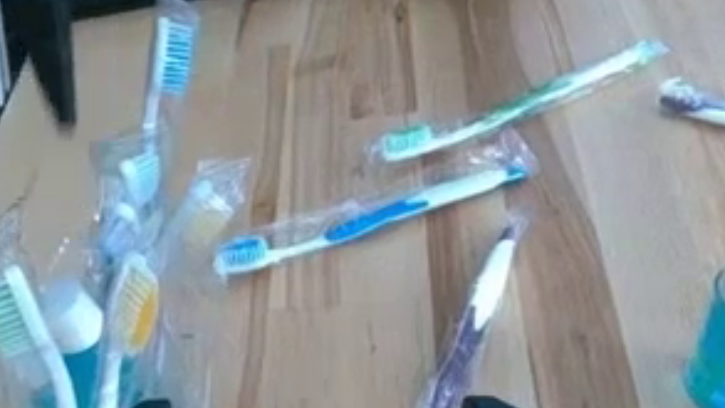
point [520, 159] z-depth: 47.5 cm
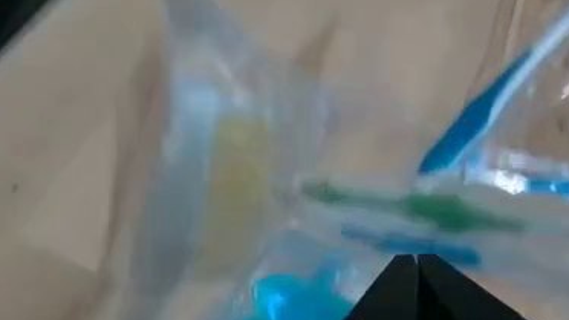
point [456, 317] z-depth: 6.9 cm
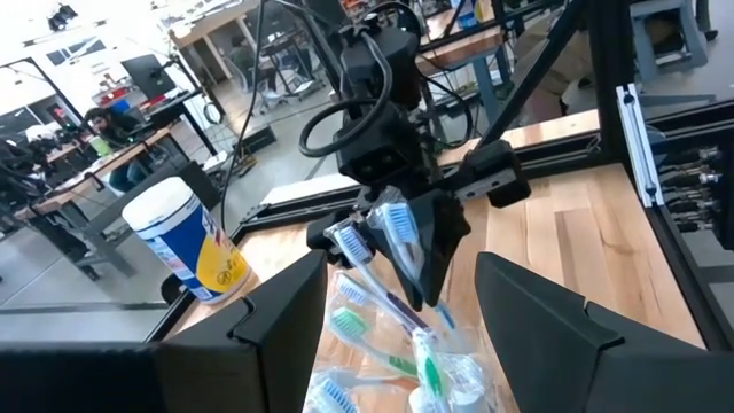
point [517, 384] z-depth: 8.4 cm
